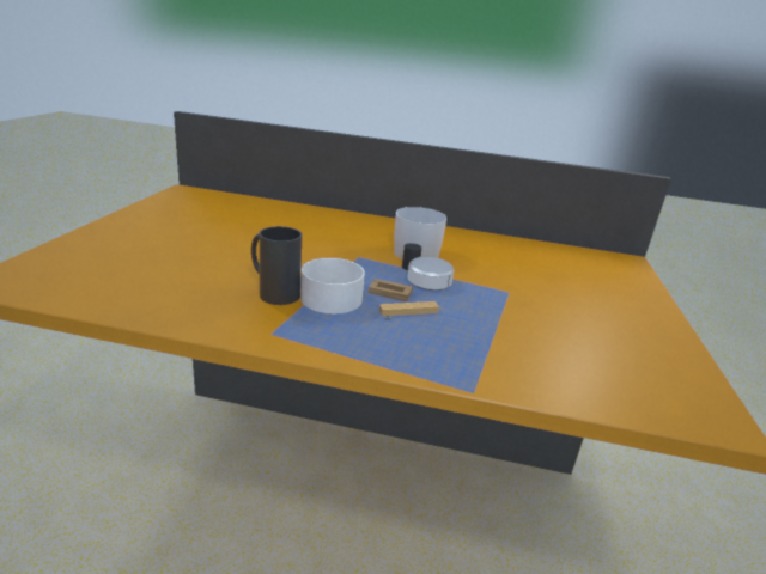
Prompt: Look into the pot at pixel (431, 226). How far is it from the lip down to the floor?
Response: approx. 3 inches

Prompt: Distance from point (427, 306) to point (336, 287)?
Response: approx. 6 inches

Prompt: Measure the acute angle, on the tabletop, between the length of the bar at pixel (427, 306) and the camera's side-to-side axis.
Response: approx. 16 degrees

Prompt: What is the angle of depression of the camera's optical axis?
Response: approx. 26 degrees

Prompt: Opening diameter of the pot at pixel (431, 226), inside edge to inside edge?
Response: approx. 4 inches

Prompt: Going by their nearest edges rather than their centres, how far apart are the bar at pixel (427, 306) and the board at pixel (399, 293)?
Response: approx. 1 inch

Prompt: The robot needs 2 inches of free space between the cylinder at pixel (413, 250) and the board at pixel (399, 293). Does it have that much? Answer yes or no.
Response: yes

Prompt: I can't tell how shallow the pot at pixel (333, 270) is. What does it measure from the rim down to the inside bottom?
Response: approx. 2 inches

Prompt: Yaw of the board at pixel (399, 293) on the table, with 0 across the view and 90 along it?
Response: approx. 18 degrees

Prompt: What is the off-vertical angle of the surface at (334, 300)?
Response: approx. 0 degrees

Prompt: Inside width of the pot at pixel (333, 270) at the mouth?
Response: approx. 4 inches

